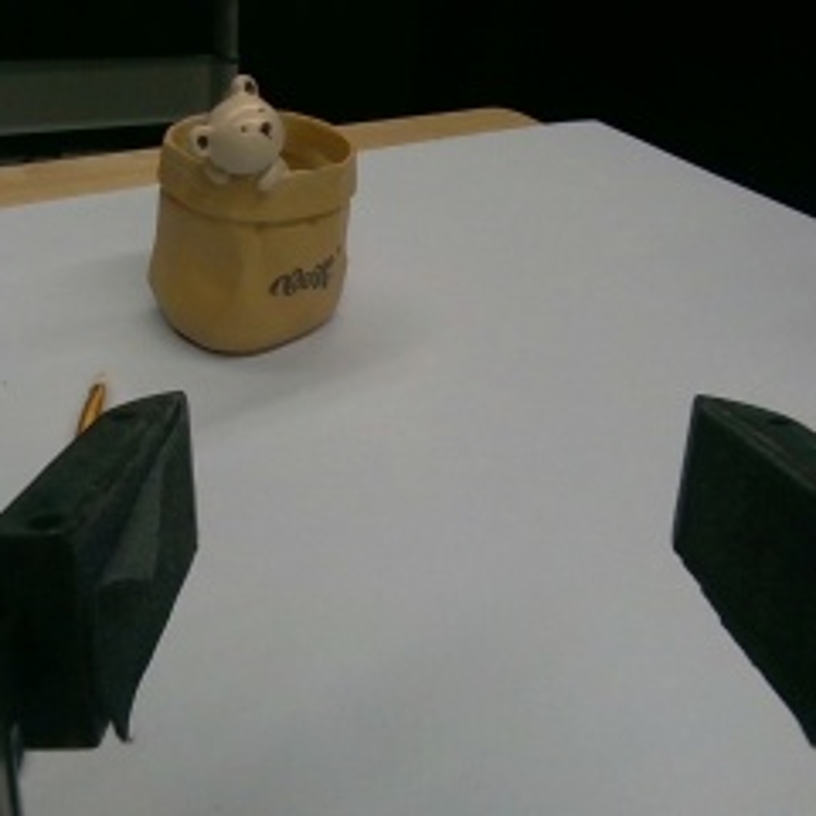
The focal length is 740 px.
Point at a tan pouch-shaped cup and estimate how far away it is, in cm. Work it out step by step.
Pixel: (249, 246)
Edges: (158, 223), (344, 241)
Size in pixels = sqrt((344 - 158)^2 + (241 - 223)^2) = 187 px
Actual size: about 7.5 cm
Distance from the camera = focal length * actual size / size in pixels = 740 * 7.5 / 187 = 29.7 cm
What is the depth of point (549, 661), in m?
0.21
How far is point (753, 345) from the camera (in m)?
0.38
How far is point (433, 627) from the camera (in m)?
0.22
